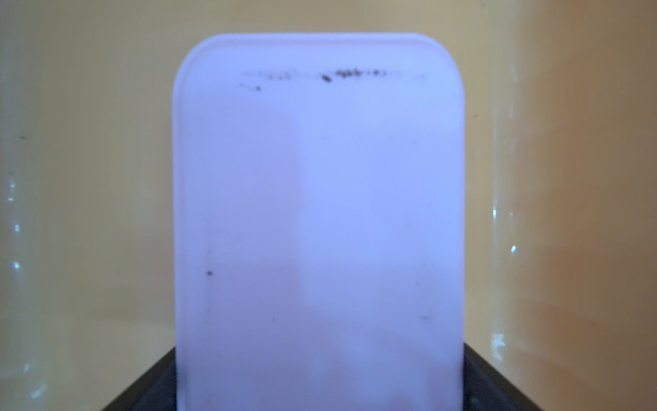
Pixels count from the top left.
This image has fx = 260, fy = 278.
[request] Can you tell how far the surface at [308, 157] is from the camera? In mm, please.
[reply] 70
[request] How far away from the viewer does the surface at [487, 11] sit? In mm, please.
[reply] 108
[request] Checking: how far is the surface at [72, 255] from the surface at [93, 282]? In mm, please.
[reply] 13
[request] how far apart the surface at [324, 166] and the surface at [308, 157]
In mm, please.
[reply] 5
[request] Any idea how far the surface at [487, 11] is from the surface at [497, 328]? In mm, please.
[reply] 126
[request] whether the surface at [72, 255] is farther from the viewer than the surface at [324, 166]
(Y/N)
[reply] Y.
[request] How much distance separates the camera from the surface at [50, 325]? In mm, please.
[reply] 101
